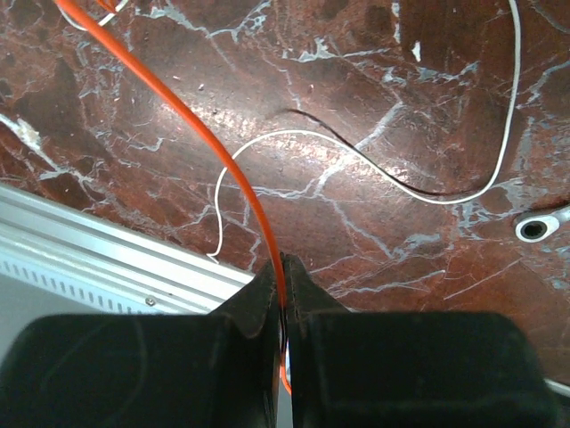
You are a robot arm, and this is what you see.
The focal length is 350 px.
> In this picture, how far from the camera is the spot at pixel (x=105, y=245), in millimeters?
Around 314 millimeters.
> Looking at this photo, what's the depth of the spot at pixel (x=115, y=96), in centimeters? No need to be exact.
Around 23 centimeters.
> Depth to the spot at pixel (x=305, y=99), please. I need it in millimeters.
Around 201 millimeters.
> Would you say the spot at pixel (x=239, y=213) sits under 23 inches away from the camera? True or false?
True.
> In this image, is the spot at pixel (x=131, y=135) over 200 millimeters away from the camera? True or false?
True.
